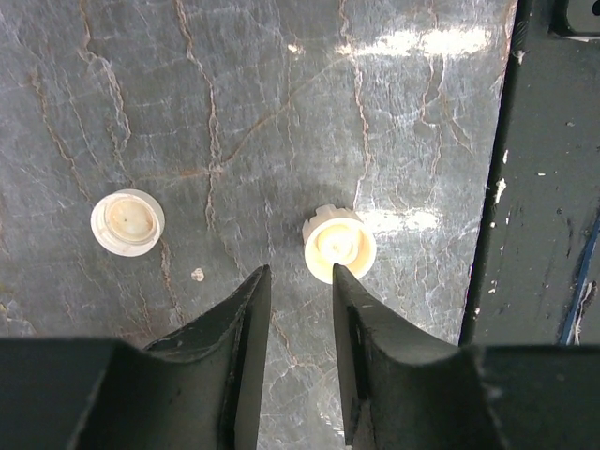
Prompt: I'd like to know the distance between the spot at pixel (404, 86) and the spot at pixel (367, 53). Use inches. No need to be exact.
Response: 1

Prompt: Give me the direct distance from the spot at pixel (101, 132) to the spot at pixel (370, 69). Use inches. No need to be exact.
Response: 5

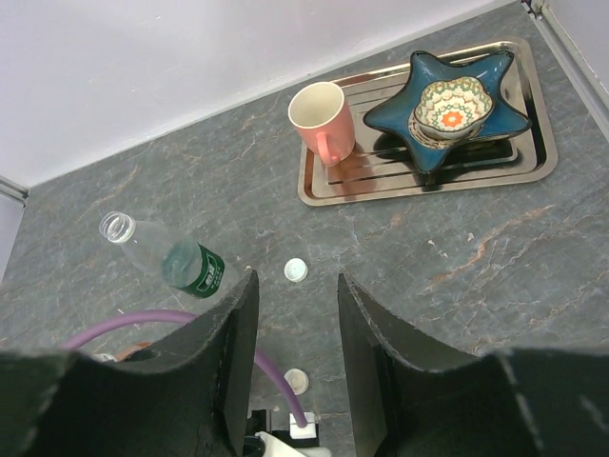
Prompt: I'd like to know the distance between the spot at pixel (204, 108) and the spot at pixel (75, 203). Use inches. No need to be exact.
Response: 14

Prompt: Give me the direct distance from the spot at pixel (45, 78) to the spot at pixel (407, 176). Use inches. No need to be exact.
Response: 27

